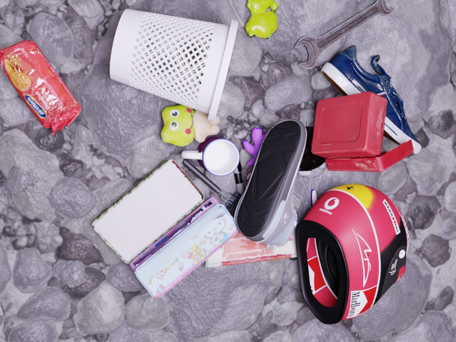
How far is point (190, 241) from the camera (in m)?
0.947
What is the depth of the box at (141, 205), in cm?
99.9
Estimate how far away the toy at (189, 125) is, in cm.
100.0
